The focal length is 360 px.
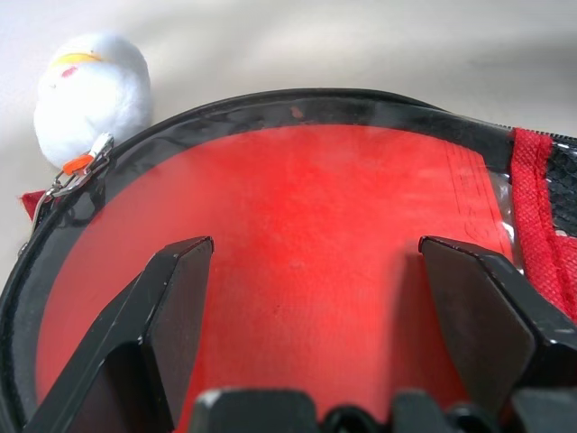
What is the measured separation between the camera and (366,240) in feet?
0.372

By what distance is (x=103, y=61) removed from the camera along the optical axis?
0.541 ft

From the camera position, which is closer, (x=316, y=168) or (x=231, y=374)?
(x=231, y=374)

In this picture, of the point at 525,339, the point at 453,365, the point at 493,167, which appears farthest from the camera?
the point at 493,167

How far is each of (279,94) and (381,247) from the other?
8.9 centimetres

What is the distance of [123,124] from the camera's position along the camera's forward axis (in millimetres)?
166

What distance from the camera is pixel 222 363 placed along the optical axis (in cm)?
9.5

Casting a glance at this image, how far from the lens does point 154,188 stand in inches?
5.39

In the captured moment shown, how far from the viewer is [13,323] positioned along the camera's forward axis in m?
0.100

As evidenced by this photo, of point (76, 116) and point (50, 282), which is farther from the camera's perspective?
point (76, 116)

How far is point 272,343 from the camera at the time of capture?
9.5 cm

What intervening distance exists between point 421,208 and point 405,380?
5.5 centimetres

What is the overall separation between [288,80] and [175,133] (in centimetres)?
7.9

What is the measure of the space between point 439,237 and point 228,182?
0.077m

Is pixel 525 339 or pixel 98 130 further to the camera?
pixel 98 130

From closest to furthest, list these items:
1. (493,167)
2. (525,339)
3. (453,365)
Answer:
(525,339)
(453,365)
(493,167)

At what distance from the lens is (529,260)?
9.9cm

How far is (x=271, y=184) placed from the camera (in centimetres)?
13.2

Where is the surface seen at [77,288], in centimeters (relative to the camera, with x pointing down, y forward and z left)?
(2.2, 11.0, 6.6)

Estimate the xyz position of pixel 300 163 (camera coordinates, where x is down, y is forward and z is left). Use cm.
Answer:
(-2.1, 13.7, -0.5)

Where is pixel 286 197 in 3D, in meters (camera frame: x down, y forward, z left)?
(-0.008, 0.127, 0.000)

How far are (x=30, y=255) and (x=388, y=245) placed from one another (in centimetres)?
11.6

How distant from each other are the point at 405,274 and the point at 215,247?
5.9 centimetres
